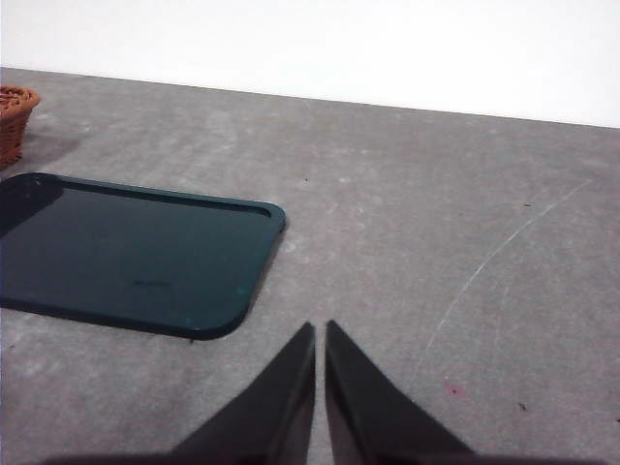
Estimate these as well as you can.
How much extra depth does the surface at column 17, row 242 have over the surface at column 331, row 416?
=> 232mm.
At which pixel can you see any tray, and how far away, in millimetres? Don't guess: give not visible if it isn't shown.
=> column 125, row 251, 338mm
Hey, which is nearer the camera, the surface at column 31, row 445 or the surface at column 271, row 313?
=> The surface at column 31, row 445.
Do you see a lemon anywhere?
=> No.
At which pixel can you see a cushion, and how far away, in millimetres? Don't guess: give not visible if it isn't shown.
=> not visible
